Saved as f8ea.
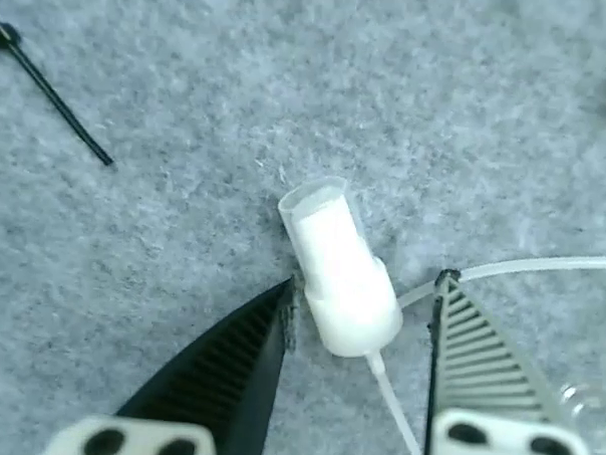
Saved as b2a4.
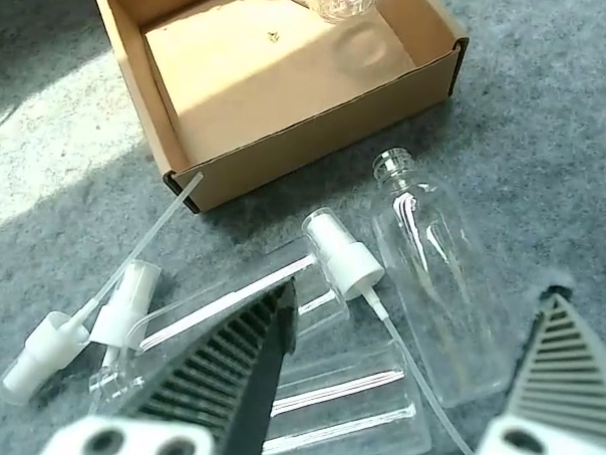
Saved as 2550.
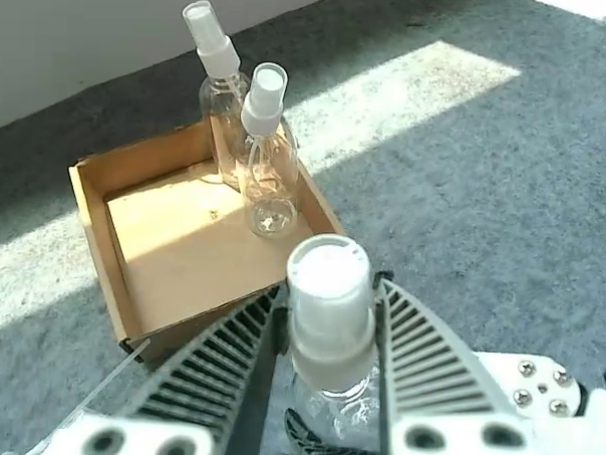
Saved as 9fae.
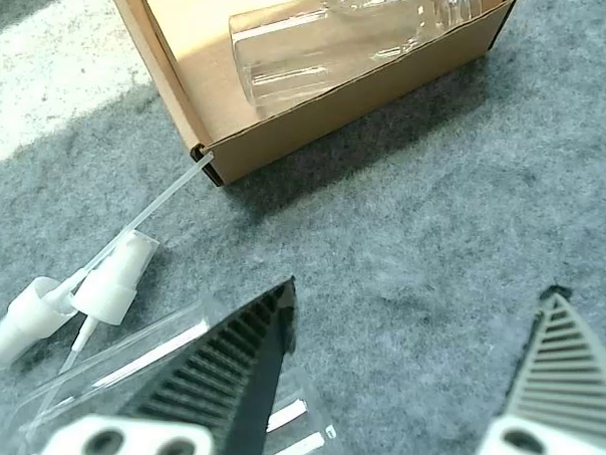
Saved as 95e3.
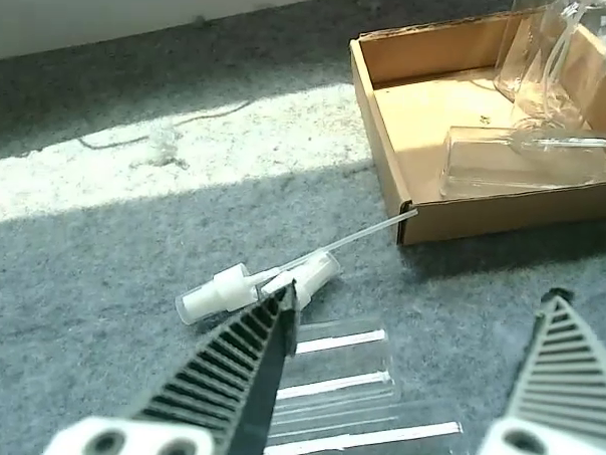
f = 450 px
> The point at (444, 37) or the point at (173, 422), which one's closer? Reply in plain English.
the point at (173, 422)
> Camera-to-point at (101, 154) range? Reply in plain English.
33.6 centimetres, roughly.
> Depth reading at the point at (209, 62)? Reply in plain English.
The camera is 38.7 centimetres from the point at (209, 62).
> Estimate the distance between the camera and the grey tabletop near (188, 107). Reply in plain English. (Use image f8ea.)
About 10.7 centimetres.
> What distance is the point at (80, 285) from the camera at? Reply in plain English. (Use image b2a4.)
Close to 23.6 centimetres.
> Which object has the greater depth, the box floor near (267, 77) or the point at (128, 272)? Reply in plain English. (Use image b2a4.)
I think the box floor near (267, 77).
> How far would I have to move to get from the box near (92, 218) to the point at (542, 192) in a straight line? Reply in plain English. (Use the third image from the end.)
Best guess: 34.3 centimetres.
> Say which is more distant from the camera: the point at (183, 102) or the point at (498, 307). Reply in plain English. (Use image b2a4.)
The point at (183, 102) is the more distant one.
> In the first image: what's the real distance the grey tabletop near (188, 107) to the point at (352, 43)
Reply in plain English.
Close to 4.1 centimetres.
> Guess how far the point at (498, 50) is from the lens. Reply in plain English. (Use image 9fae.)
Maybe 22.2 centimetres.
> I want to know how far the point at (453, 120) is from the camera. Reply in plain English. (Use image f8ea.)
Roughly 10.3 centimetres.
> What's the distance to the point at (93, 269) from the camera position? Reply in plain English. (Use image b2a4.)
Approximately 23.8 centimetres.
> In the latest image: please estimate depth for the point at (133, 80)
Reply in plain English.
About 38.4 centimetres from the camera.
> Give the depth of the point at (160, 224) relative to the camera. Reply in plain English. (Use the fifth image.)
The point at (160, 224) sits about 29.3 centimetres away.
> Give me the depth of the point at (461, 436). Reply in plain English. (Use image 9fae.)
It's about 18.1 centimetres away.
